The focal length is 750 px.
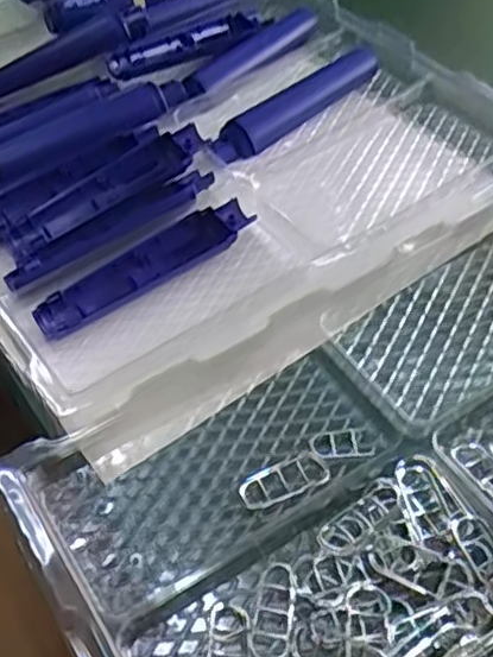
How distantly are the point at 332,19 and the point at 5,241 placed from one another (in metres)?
0.383

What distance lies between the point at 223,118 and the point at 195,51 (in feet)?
0.295

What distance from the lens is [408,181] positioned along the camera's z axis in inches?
23.17

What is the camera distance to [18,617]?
54.8 cm

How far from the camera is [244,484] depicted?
0.427m

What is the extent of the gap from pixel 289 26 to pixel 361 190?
23.1 cm

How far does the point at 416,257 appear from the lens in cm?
51.8

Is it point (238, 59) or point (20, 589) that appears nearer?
point (20, 589)

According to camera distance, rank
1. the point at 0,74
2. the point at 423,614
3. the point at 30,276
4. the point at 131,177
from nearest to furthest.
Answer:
the point at 423,614, the point at 30,276, the point at 131,177, the point at 0,74

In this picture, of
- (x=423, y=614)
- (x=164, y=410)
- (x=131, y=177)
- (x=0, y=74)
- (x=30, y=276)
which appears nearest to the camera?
(x=423, y=614)

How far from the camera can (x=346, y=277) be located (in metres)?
0.499

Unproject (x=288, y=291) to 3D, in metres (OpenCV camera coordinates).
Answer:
(0.027, -0.023, 0.493)

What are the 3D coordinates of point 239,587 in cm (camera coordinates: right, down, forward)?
(-0.4, 13.6, 38.7)

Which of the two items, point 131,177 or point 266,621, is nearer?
point 266,621

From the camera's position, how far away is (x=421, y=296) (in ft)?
1.697

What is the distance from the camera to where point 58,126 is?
60.8 cm

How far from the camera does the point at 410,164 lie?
60.3 centimetres

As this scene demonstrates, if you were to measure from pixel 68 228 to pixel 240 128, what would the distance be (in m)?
0.173

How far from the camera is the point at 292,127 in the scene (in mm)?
644

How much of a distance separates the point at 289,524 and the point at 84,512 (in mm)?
117

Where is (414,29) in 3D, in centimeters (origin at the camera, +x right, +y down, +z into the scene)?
(23.4, -41.8, 110.2)

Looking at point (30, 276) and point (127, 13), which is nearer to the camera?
point (30, 276)

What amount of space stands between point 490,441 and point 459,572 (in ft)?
0.280
